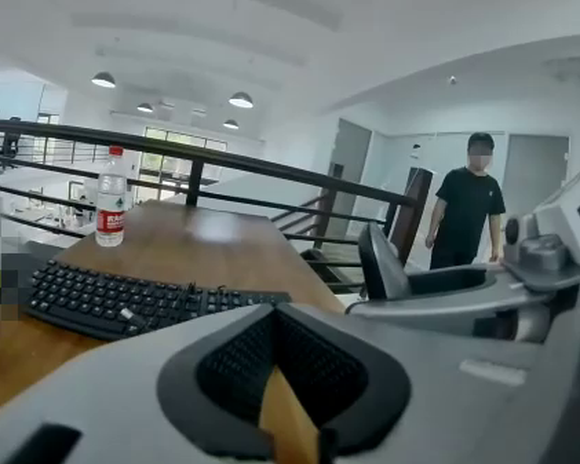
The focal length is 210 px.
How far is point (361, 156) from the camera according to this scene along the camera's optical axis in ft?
13.653

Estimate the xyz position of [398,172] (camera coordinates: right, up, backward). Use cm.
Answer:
(221.8, 114.6, -389.1)

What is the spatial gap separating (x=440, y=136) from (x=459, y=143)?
0.408m

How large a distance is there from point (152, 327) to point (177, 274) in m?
0.174

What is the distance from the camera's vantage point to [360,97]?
2.296 m

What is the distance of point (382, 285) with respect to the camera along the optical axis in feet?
0.394

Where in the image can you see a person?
(463,205)

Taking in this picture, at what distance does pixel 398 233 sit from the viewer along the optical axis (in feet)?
5.586

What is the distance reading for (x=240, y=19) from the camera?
2.449 meters

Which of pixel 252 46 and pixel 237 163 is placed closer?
pixel 237 163

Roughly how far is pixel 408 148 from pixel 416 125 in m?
0.460

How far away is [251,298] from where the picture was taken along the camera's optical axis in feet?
1.116

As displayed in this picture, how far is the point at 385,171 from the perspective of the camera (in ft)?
13.823

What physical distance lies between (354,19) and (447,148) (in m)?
2.534

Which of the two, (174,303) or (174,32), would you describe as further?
(174,32)

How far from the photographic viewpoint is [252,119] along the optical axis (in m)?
5.664

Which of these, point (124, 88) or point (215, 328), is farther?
point (124, 88)

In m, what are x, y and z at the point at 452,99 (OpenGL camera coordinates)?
(2.747, 2.061, -2.574)
